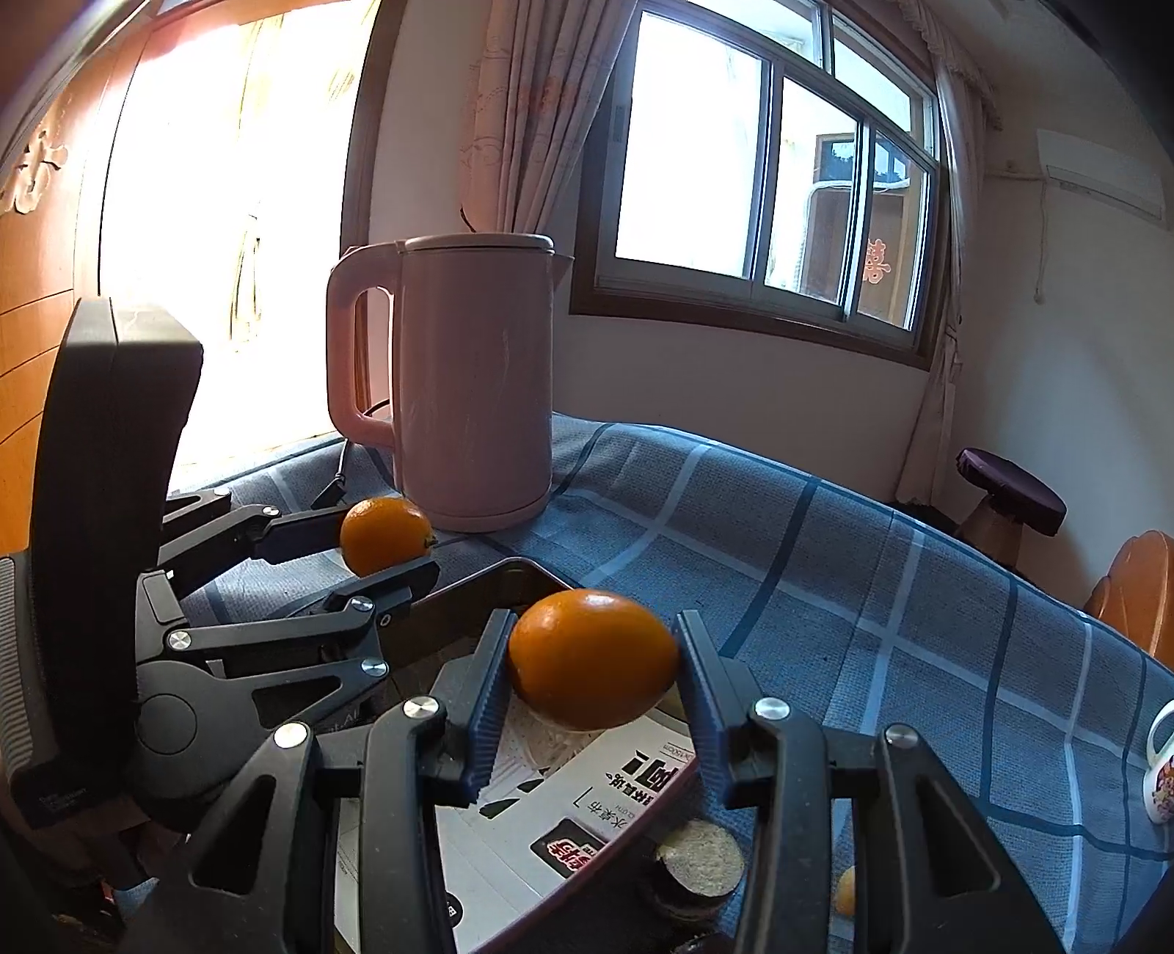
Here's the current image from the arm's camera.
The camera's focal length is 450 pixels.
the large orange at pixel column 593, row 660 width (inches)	1.5
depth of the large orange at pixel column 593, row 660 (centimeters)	9.1
